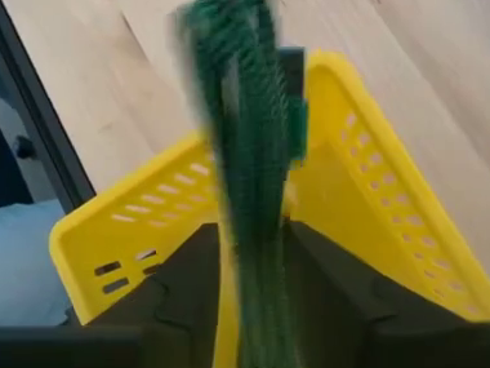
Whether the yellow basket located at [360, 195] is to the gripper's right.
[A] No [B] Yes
[B] Yes

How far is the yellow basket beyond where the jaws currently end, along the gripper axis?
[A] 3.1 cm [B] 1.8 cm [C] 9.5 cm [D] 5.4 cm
[D] 5.4 cm

